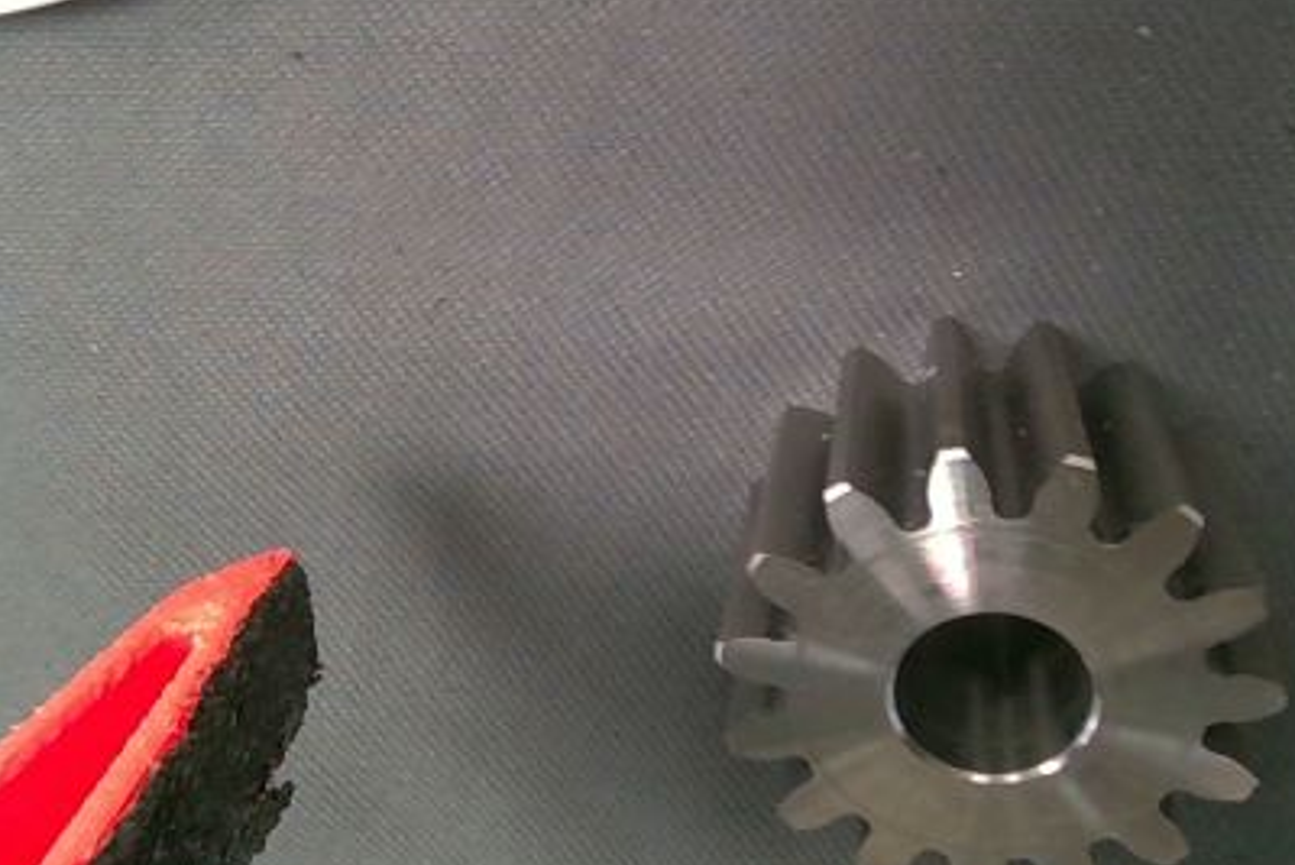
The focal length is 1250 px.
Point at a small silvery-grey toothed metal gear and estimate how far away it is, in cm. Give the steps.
Pixel: (901, 665)
Edge pixels: (838, 392), (1095, 842)
Span in the image = √((1095 - 838)² + (842 - 392)²) = 518 px
Physical span ≈ 4.0 cm
Depth = focal length × physical span / span in the image = 1250 × 4.0 / 518 = 9.7 cm
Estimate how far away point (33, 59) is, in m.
0.110
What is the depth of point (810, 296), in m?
0.109
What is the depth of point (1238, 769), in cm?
9.2
